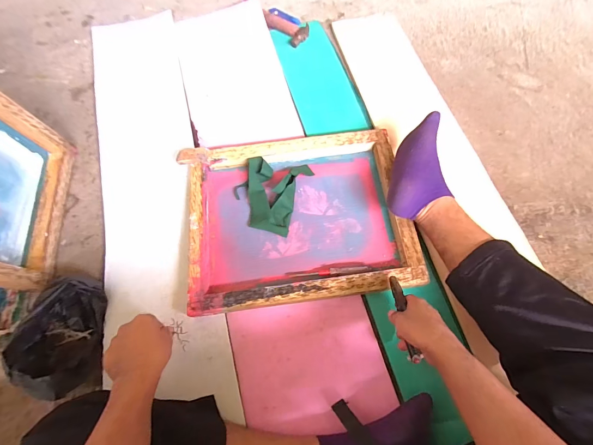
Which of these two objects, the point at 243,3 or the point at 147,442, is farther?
the point at 243,3

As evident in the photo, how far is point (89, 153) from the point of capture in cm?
77.1

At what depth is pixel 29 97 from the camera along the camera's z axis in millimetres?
825

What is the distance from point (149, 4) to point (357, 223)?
957mm

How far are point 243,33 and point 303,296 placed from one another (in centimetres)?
75.4

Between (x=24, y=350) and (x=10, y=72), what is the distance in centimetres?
80.3

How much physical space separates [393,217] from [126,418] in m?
0.56

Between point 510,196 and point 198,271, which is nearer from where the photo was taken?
point 198,271

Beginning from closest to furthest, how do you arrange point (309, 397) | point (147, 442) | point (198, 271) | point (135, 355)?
point (147, 442)
point (135, 355)
point (309, 397)
point (198, 271)

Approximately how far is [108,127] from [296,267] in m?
0.60

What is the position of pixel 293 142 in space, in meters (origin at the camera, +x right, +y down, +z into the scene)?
(-0.007, -0.188, 0.723)

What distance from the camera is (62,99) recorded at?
0.82 m

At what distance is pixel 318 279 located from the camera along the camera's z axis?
60.6 cm

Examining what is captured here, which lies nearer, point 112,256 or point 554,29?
point 112,256

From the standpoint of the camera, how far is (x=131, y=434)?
364mm

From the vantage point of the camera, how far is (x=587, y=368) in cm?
38.9

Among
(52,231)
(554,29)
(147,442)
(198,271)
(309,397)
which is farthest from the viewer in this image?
(554,29)

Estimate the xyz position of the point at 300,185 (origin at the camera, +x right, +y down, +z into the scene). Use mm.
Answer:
(9, -87, 711)

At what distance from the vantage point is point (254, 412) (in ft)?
1.79

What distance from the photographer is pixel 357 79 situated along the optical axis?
830mm

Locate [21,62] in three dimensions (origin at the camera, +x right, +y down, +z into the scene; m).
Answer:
(-0.791, -0.459, 0.881)

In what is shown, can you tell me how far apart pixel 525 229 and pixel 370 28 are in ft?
2.24

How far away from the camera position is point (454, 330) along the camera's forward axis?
0.59 meters
